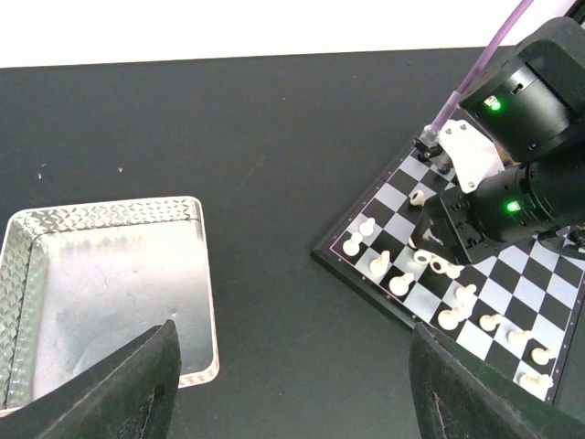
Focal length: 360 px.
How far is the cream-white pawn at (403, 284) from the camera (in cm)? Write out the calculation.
Actual size: about 2.4 cm
Endpoints: (389, 289), (411, 282)
Apparent size = sqrt((411 - 389)^2 + (289 - 282)^2) = 23 px
Depth = focal length * actual size / apparent size = 360 * 2.4 / 23 = 37.6 cm
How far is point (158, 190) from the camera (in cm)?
41.6
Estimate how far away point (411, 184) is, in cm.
45.9
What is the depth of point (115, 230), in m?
0.377
